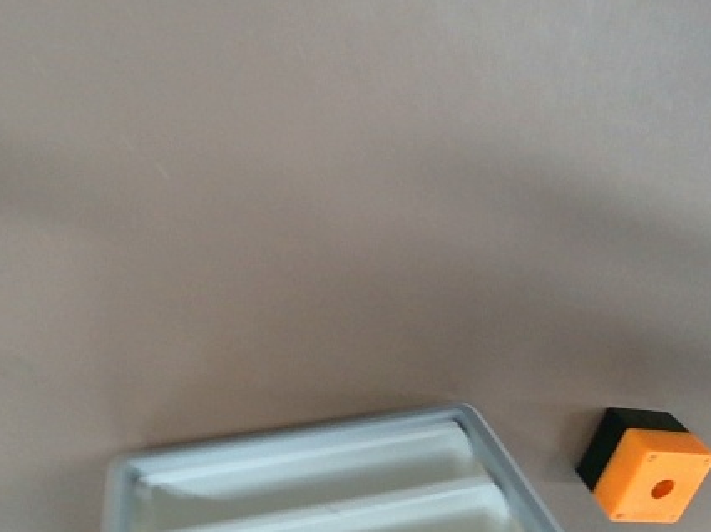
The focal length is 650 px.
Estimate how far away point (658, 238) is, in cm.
49.4
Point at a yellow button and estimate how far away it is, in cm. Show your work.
Location: (651, 477)
Edge pixels: (629, 520), (677, 432)
Apparent size = sqrt((677 - 629)^2 + (520 - 432)^2) = 100 px
True size: about 8.6 cm
Distance = focal length * true size / apparent size = 650 * 8.6 / 100 = 55.9 cm
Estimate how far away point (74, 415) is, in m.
0.47
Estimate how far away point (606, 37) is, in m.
0.41
